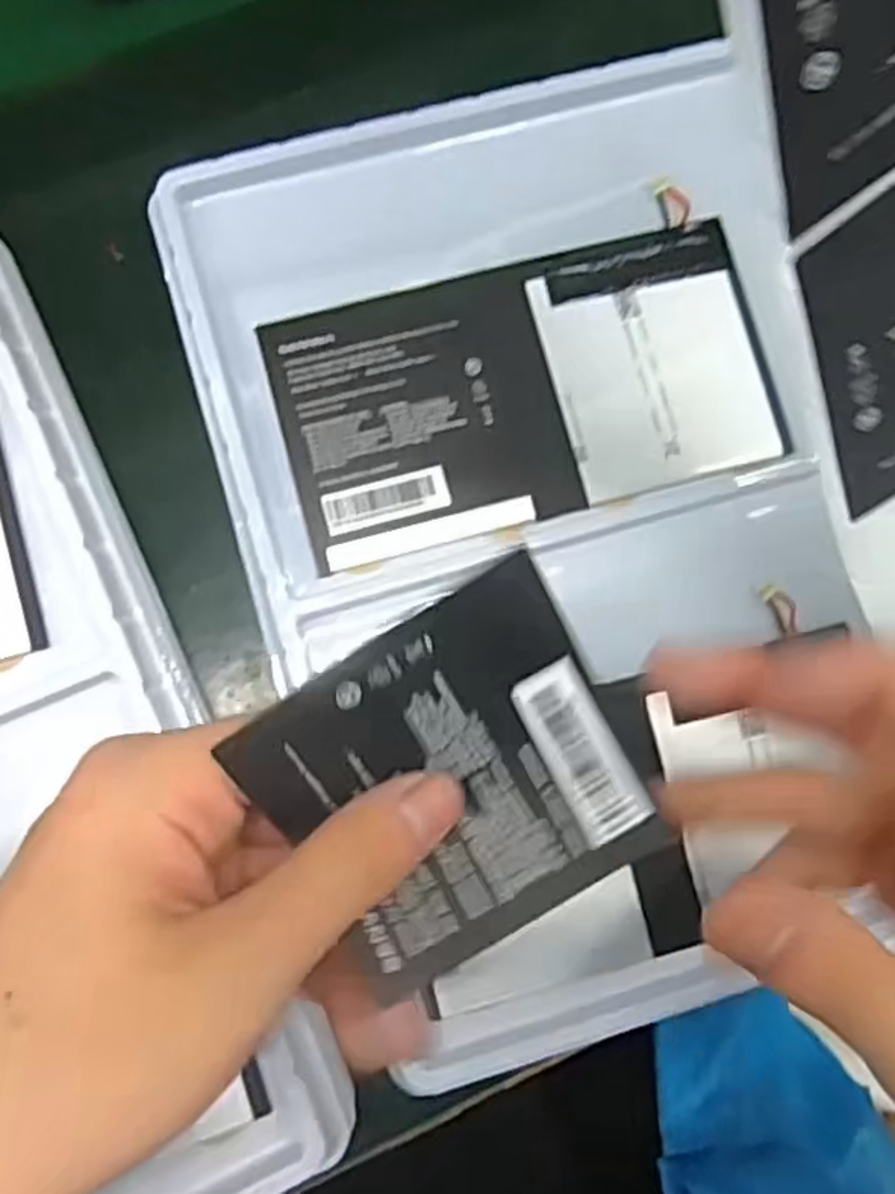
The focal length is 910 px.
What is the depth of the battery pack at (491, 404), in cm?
32.1
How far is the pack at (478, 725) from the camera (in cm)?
20.6
